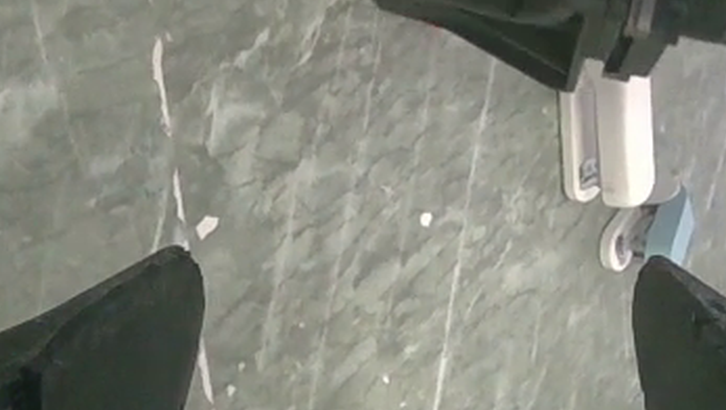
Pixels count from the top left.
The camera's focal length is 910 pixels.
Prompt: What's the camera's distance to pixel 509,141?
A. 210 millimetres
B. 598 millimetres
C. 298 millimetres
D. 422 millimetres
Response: D

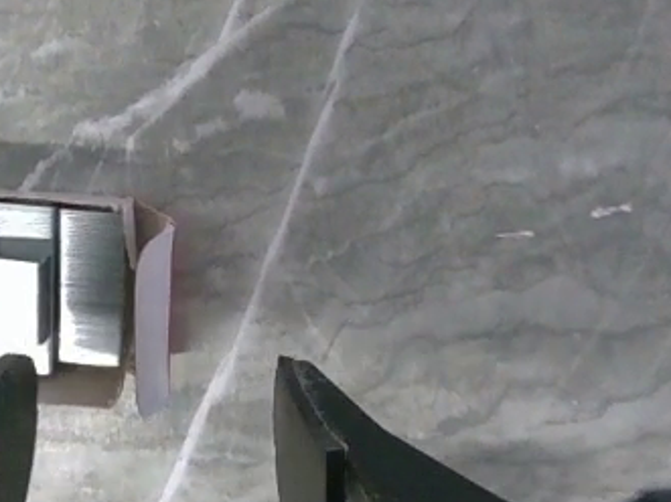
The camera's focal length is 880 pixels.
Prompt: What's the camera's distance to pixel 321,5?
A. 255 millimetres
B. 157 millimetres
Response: B

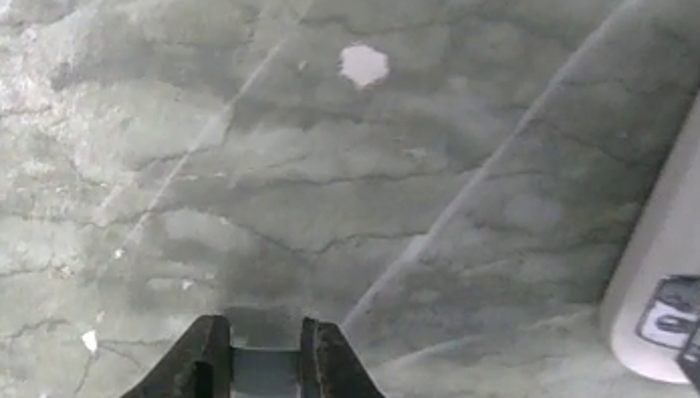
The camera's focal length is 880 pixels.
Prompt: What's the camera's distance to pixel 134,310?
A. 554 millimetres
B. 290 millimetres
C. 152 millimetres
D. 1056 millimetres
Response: C

